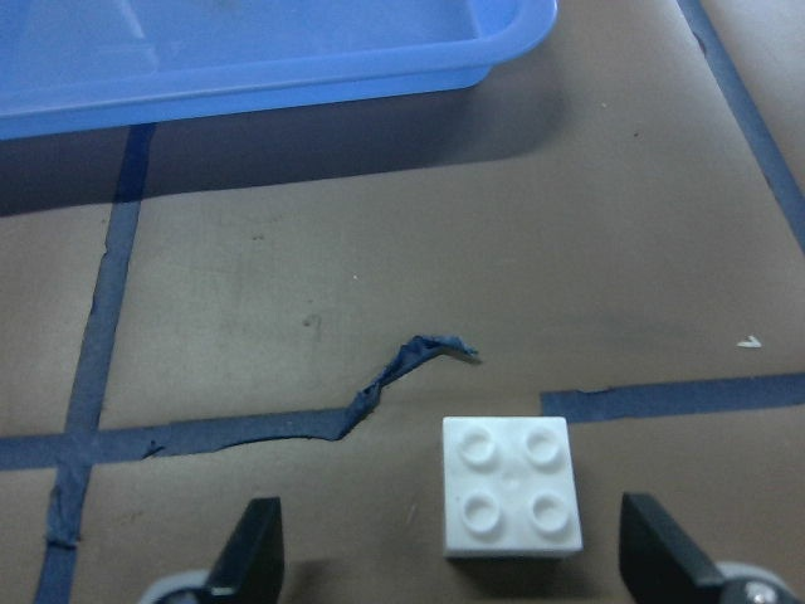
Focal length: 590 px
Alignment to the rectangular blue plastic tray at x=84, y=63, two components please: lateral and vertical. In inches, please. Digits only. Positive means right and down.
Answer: (-6.0, -5.9)
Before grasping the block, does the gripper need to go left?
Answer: No
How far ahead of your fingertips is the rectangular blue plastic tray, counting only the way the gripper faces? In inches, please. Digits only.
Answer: 4.3
